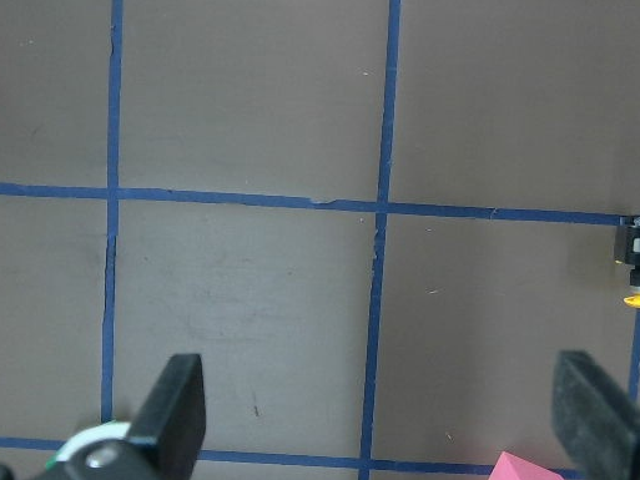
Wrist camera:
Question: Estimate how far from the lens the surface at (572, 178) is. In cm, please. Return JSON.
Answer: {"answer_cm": 51}

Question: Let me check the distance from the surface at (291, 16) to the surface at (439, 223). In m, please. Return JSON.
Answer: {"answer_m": 0.22}

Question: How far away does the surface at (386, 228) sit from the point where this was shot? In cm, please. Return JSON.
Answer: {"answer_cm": 51}

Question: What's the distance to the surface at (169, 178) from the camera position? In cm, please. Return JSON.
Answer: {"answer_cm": 52}

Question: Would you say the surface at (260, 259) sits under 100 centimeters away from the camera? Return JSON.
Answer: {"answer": true}

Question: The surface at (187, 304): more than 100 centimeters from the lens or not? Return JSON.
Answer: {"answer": false}

